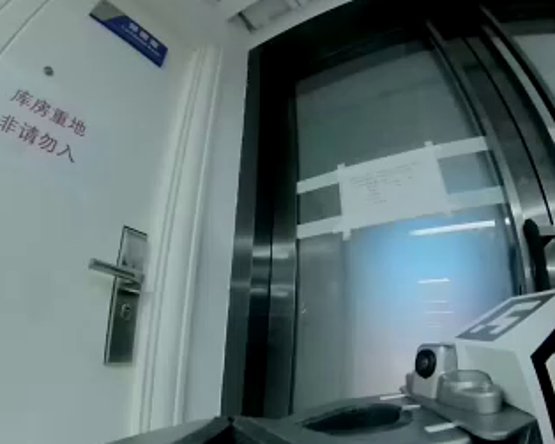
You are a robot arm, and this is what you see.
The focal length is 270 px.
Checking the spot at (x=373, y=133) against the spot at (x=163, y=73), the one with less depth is the spot at (x=163, y=73).
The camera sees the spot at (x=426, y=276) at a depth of 723 mm.
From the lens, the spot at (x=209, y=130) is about 917 mm away.
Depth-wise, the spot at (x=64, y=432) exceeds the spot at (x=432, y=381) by 174 mm.
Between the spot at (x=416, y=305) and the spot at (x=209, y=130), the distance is 850 mm.
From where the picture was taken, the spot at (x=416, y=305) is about 700 mm away.
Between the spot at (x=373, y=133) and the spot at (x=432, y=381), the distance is 1020 mm.
